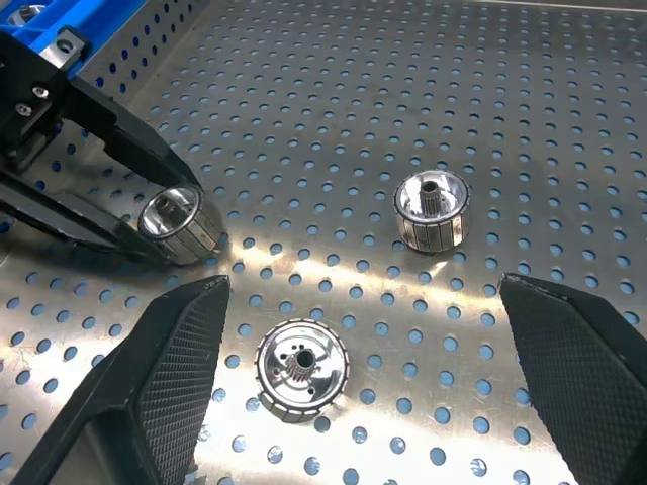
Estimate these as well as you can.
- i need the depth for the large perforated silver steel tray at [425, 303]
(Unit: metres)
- 0.200 m
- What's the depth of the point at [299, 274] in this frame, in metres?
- 0.214 m
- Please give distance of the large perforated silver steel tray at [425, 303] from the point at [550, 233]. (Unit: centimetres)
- 8.3 cm
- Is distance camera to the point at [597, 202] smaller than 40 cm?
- yes
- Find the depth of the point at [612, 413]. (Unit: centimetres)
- 6.4 cm
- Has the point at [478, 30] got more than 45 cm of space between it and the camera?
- no
